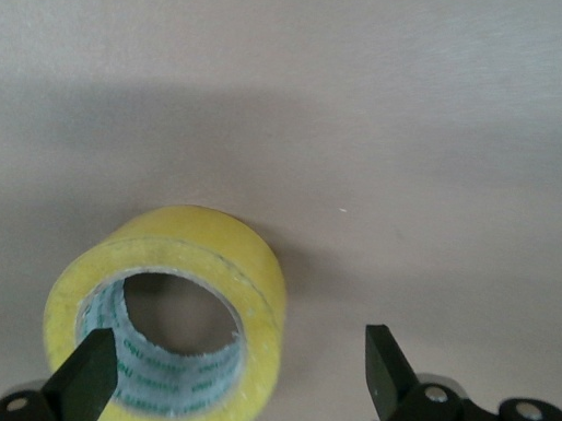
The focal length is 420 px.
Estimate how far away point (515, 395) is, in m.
0.222
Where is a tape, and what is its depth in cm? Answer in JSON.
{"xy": [174, 343], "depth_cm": 24.0}
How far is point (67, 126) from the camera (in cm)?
21.8
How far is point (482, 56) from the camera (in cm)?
19.0
